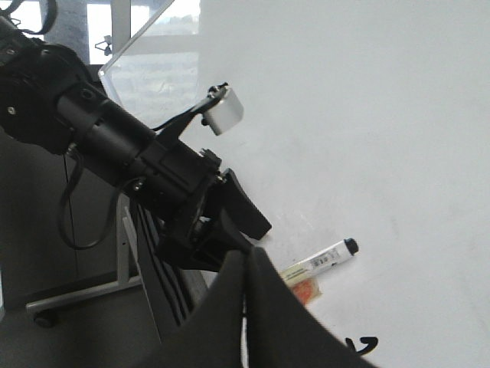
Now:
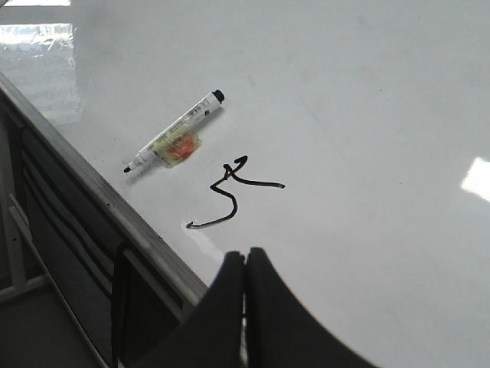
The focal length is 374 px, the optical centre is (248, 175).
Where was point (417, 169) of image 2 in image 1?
out of view
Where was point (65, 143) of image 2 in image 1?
hidden
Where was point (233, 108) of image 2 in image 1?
[368, 260]
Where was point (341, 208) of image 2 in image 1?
out of view
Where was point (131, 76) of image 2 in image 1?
[252, 170]
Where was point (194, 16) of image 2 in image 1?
[331, 112]
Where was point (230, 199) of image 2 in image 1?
out of view
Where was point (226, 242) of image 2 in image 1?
out of view
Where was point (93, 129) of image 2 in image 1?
hidden
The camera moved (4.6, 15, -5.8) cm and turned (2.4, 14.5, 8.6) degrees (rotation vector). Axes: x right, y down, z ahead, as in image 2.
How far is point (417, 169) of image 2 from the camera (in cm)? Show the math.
Match in image 1: out of view, so can't triangulate
Depth by eye ≈ 29.8 cm
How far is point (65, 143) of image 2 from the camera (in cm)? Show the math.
Match in image 1: hidden, so can't triangulate
Depth by eye ≈ 48.5 cm
